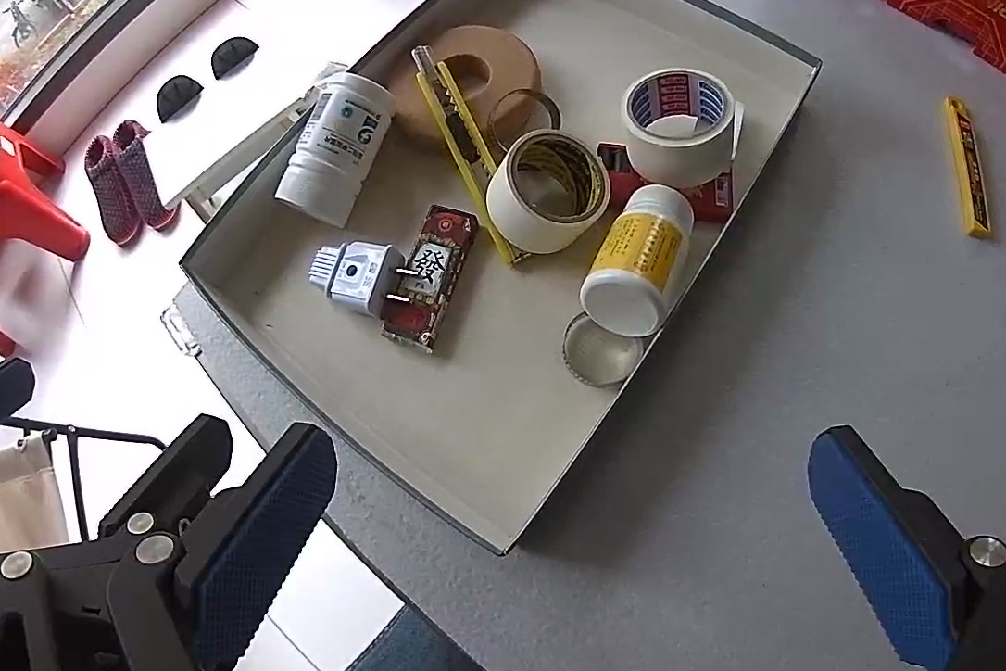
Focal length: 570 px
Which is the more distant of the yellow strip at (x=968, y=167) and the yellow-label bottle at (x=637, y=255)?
the yellow strip
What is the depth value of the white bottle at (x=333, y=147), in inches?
9.6 in
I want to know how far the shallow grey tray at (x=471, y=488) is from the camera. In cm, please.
22.9 cm
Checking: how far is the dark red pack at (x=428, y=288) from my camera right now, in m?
0.250 m
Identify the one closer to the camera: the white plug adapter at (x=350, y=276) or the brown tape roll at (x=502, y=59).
the white plug adapter
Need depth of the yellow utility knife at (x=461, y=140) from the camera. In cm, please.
26.5 cm
